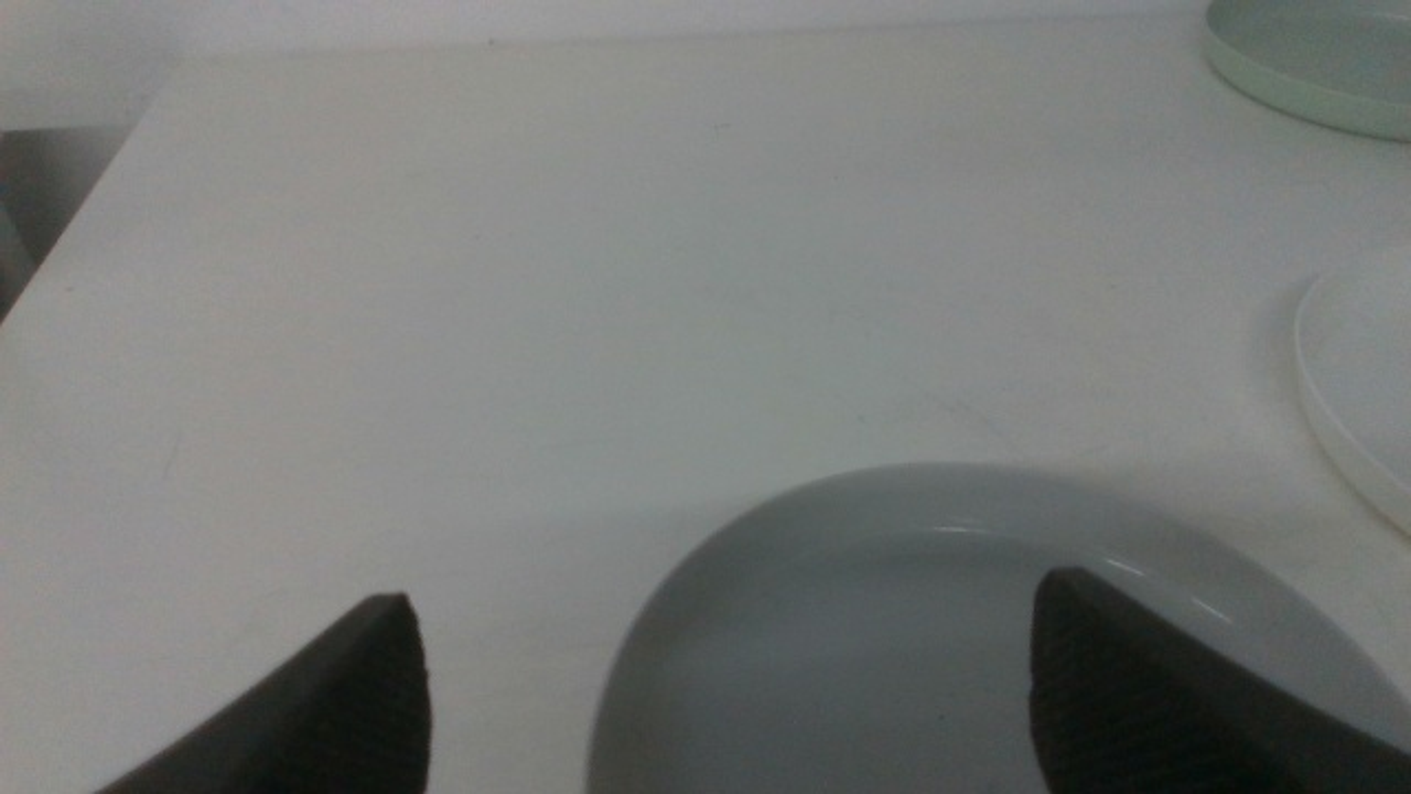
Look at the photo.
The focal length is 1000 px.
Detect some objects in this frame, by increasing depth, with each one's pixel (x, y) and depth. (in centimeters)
- white plate: [865, 631]; 25.4 cm
- white plate: [1352, 331]; 35.0 cm
- white plate: [1345, 65]; 54.2 cm

